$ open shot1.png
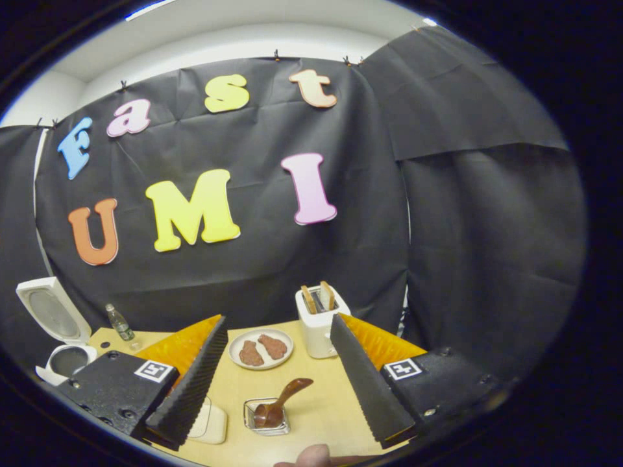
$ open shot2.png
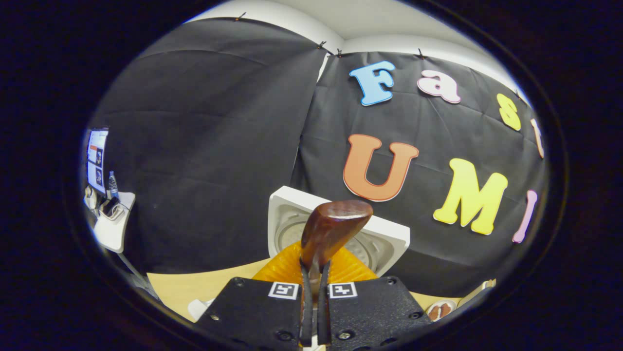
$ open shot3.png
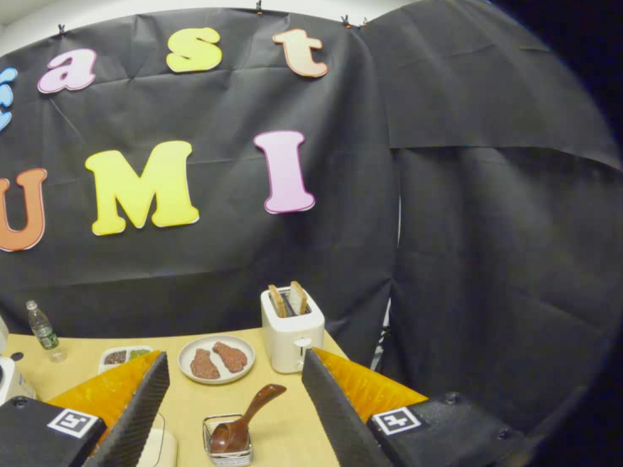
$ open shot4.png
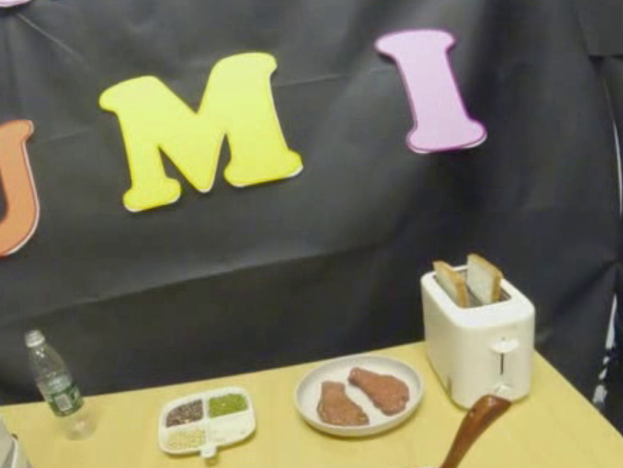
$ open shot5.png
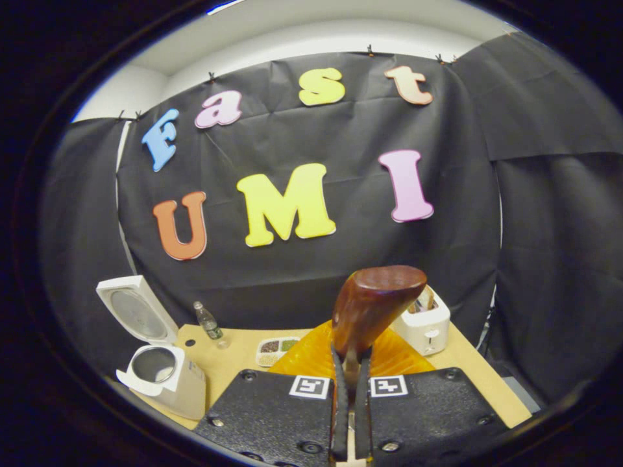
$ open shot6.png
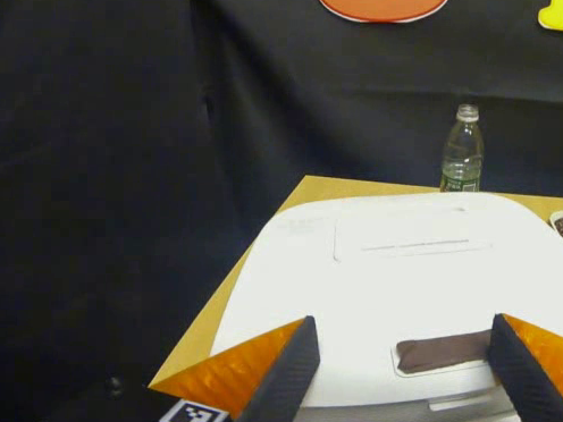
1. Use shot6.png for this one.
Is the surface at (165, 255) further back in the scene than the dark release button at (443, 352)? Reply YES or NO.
YES
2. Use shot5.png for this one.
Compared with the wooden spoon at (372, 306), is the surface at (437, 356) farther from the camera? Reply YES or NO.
YES
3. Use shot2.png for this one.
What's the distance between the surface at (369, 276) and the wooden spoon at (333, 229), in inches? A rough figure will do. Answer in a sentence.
That's roughly 2 inches.
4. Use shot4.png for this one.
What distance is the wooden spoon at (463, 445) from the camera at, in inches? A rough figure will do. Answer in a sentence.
The camera is 14 inches from the wooden spoon at (463, 445).
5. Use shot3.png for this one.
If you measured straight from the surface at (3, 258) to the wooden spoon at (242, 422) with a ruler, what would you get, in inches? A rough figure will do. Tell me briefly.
Close to 38 inches.
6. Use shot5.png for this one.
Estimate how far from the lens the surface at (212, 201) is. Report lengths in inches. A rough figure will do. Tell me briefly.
Depth: 31 inches.
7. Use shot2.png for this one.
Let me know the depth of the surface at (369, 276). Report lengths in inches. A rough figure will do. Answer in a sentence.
It's roughly 3 inches from the lens.
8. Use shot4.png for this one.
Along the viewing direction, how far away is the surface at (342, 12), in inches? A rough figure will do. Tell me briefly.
Roughly 34 inches.
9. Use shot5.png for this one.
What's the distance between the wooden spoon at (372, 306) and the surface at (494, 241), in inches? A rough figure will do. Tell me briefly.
Close to 39 inches.
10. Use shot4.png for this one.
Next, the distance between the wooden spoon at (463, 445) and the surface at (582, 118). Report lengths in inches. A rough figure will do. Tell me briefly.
37 inches
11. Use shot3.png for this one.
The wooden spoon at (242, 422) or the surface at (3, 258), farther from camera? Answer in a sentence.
The surface at (3, 258) is more distant.
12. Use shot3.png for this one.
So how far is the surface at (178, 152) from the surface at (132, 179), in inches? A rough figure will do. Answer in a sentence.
I get 7 inches.
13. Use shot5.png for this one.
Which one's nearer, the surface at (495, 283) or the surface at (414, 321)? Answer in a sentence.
The surface at (414, 321) sits closer.
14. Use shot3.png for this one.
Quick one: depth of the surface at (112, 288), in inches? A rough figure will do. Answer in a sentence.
The surface at (112, 288) sits about 27 inches away.
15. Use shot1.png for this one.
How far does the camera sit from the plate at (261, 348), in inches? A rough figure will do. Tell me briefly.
Around 22 inches.
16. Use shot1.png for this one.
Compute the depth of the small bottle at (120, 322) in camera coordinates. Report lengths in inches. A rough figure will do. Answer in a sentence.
It's roughly 16 inches from the lens.
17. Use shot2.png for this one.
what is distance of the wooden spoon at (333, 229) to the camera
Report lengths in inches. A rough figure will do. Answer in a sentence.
The camera is 3 inches from the wooden spoon at (333, 229).
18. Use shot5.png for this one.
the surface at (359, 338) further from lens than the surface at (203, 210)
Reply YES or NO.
NO
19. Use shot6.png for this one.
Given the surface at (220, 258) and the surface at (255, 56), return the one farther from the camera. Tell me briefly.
Farther: the surface at (220, 258)
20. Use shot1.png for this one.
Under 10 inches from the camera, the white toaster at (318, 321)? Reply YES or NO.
NO
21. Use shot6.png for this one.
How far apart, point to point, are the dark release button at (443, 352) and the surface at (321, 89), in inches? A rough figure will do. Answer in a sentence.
They're about 23 inches apart.
